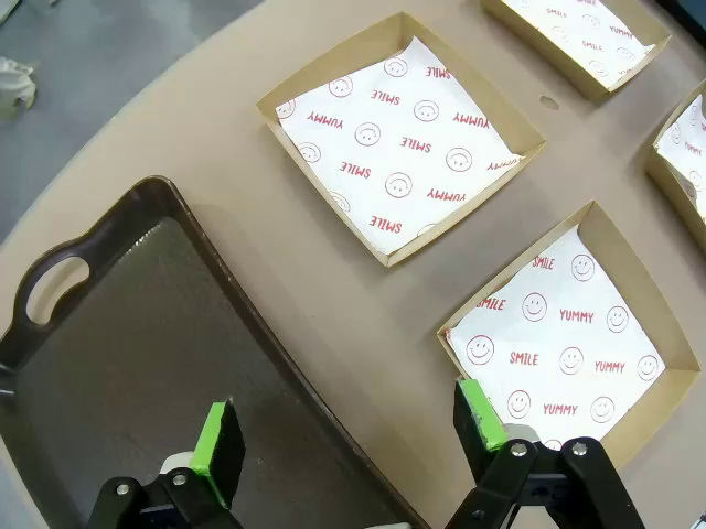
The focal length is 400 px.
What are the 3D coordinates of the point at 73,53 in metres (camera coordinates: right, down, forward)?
(-1.061, -0.852, 1.127)

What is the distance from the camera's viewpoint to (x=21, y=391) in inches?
10.33

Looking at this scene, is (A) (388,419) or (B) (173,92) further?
(B) (173,92)

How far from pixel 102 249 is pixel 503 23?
370 mm

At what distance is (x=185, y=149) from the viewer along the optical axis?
0.926 feet

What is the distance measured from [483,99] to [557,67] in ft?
0.286

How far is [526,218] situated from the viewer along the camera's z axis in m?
0.247

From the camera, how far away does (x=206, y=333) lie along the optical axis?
0.828ft

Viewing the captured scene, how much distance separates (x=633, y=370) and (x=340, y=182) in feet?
0.800

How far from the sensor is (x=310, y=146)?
10.47 inches

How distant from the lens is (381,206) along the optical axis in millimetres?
256

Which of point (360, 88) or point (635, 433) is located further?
point (360, 88)

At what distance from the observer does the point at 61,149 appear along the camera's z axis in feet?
3.415

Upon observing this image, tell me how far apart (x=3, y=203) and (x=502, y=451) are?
1614mm

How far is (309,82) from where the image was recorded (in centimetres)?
26.2

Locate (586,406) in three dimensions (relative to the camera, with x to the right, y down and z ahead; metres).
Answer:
(0.159, 0.089, 0.223)

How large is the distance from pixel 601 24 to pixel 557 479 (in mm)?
363

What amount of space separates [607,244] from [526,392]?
110 mm

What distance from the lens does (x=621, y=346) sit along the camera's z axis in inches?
8.91

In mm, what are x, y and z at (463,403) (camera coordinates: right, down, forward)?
(39, 44, 125)
